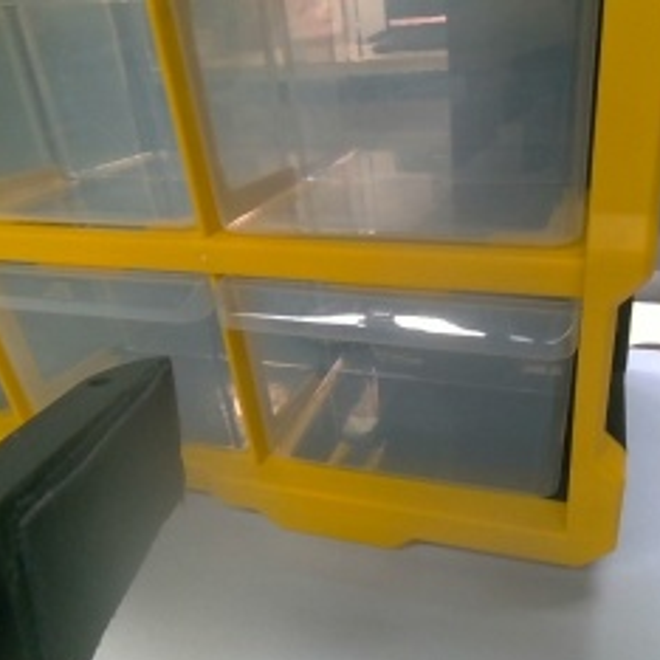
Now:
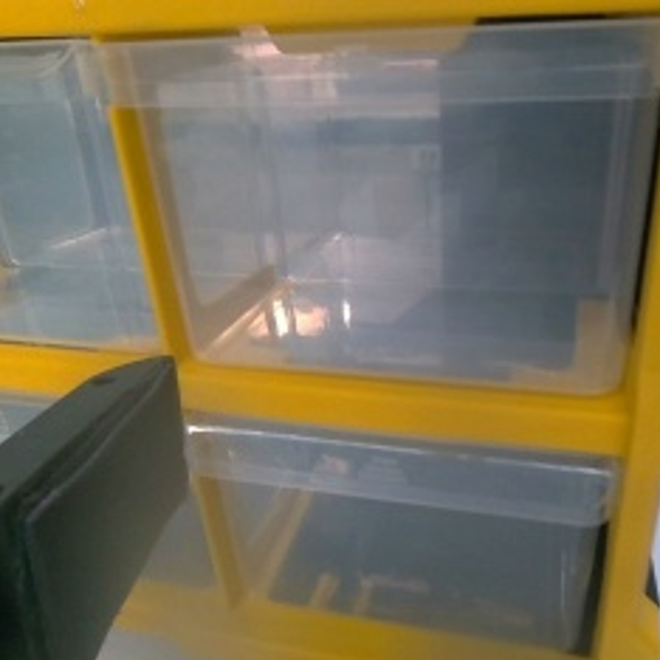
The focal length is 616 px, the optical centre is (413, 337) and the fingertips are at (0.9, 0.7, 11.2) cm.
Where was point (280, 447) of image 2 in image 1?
[297, 299]
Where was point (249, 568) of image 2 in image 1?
[275, 429]
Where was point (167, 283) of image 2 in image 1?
[200, 166]
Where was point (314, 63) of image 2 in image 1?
out of view
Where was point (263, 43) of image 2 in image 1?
out of view
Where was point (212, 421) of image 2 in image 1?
[239, 281]
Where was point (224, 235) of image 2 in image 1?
[250, 134]
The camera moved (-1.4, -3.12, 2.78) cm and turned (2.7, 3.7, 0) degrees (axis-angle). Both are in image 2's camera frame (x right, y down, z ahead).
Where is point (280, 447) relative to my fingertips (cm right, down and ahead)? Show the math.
Same point in image 1: (297, 299)
Lens distortion: small
With the camera's turn undone = (297, 299) rotated by (-2.7, -3.7, 0) degrees = (255, 328)
Shift in y = 328 - 447 = -119 px
Pixels from centre = 328 - 337 = -9 px
Depth = (focal length × move down - pixels from centre × move ahead) / shift = (616 × (-3.12) - (-9) × 2.78) / (-119) = (-1921.92 - (-25.02)) / (-119) = -1896.9 / (-119) = 15.9 cm
Right of the camera = (x - centre x) × depth / focal length = (280 - 413) × 15.9 / 616 = -3.4 cm
Down from the camera = (y - centre y) × depth / focal length = (447 - 337) × 15.9 / 616 = 2.8 cm
From the fingertips = (right, down, depth) - fingertips = (-3.4, 2.8, 15.9) - (0.9, 0.7, 11.2) = (-4.3, 2.1, 4.7) cm
Would closing now pinch that exact spot? no
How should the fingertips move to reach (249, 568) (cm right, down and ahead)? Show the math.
Same point in image 1: (275, 429)
Lens distortion: small
With the camera's turn undone = (275, 429) rotated by (-2.7, -3.7, 0) degrees = (231, 461)
Shift in y = 461 - 568 = -107 px
Pixels from centre = 461 - 337 = 124 px
Depth = (focal length × move down - pixels from centre × move ahead) / shift = (616 × (-3.12) - 124 × 2.78) / (-107) = (-1921.92 - 344.72) / (-107) = -2266.64 / (-107) = 21.2 cm
Right of the camera = (x - centre x) × depth / focal length = (249 - 413) × 21.2 / 616 = -5.6 cm
Down from the camera = (y - centre y) × depth / focal length = (568 - 337) × 21.2 / 616 = 7.9 cm
From the fingertips = (right, down, depth) - fingertips = (-5.6, 7.9, 21.2) - (0.9, 0.7, 11.2) = (-6.5, 7.2, 10.0) cm
Would closing now pinch that exact spot? no
